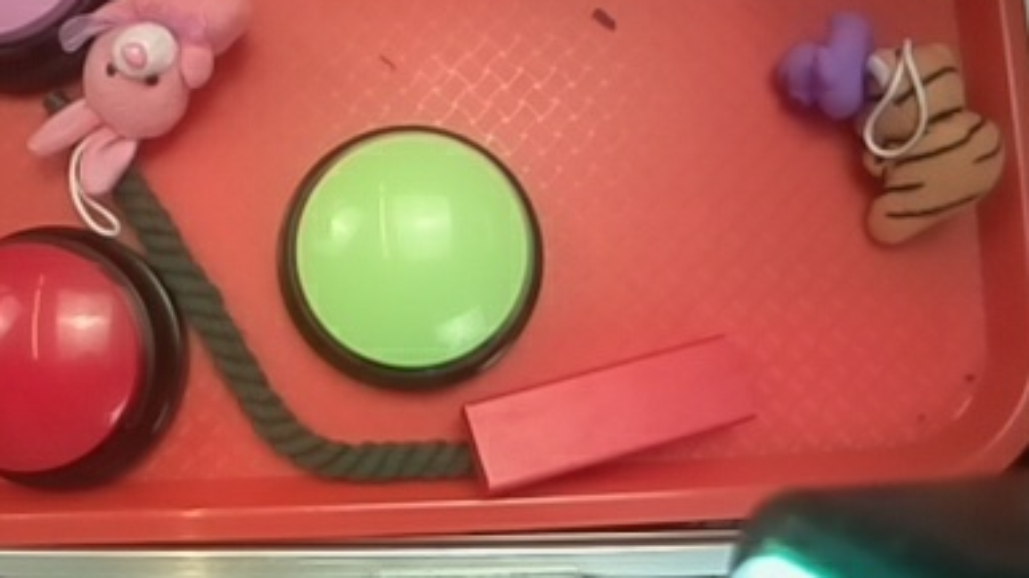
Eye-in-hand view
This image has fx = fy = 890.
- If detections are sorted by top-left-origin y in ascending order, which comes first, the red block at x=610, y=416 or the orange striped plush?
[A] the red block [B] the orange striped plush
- [B]
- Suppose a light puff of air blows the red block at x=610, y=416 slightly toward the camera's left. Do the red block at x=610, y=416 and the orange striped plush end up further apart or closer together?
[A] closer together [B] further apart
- [B]
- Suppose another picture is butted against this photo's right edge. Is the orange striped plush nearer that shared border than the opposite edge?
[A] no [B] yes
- [B]
